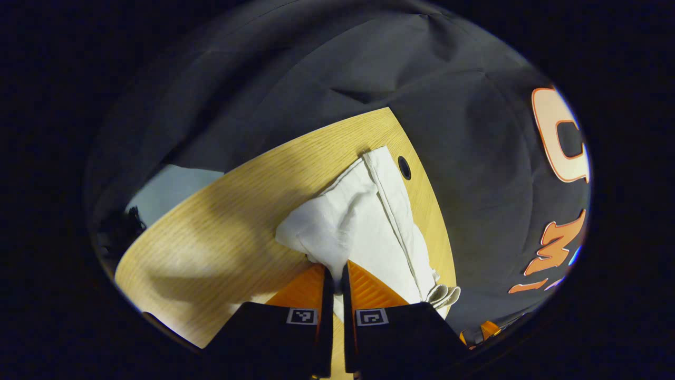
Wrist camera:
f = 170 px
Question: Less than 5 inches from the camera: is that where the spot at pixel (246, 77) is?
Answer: no

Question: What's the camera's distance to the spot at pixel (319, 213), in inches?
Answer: Approximately 5.5 inches.

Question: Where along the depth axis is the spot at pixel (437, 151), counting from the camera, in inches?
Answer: The depth is 16.0 inches.

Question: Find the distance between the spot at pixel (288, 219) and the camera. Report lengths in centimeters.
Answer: 12.5 centimeters from the camera.

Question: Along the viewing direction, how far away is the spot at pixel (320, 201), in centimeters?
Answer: Roughly 14.6 centimeters.

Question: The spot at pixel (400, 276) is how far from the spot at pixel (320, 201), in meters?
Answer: Around 0.180 meters, point to point.

